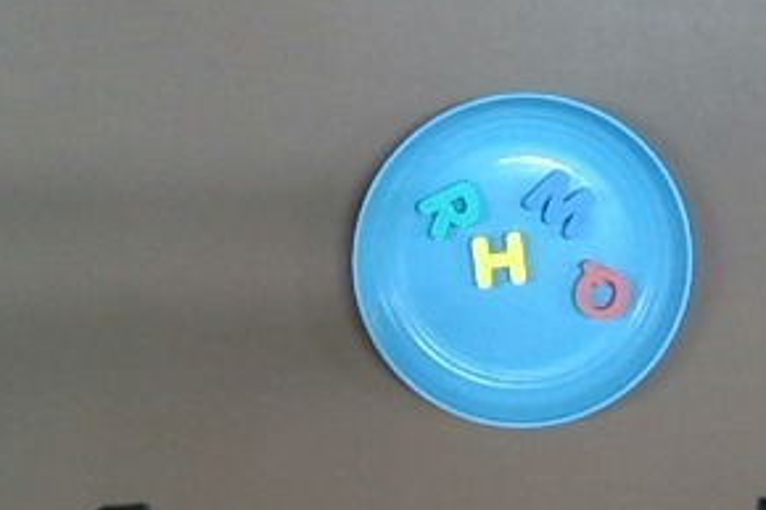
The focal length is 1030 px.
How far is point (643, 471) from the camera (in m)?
0.63
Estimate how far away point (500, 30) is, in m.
0.61
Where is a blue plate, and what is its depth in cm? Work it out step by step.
Pixel: (524, 231)
Opposite edges: (355, 261), (690, 261)
Apparent size = 690 - 355 = 335 px
Actual size ≈ 19.7 cm
Depth = focal length * actual size / apparent size = 1030 * 19.7 / 335 = 60.6 cm
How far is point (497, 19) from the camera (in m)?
0.61
